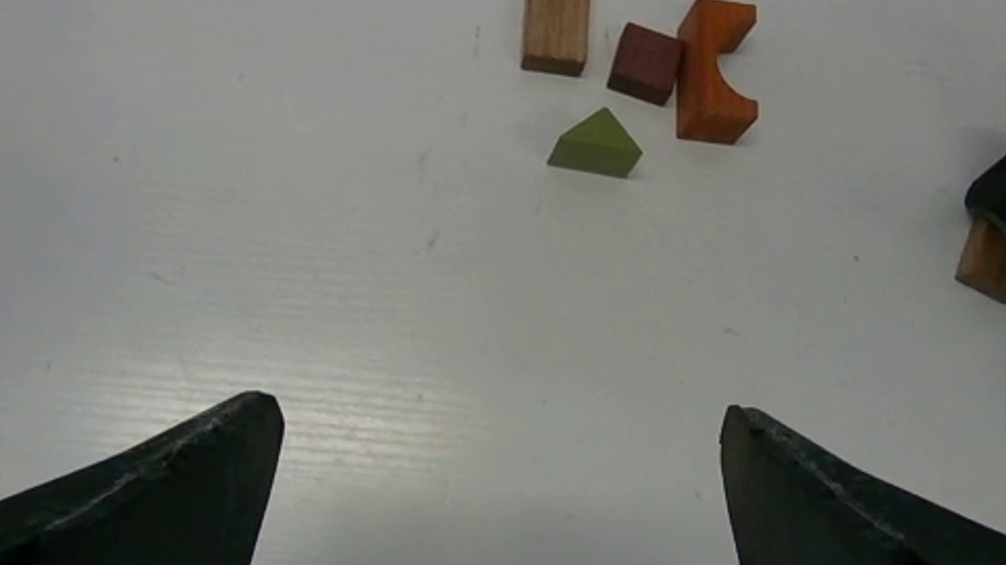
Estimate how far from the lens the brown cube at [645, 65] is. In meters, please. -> 0.384 m.
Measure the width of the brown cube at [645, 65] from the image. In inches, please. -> 1.2 in or so.
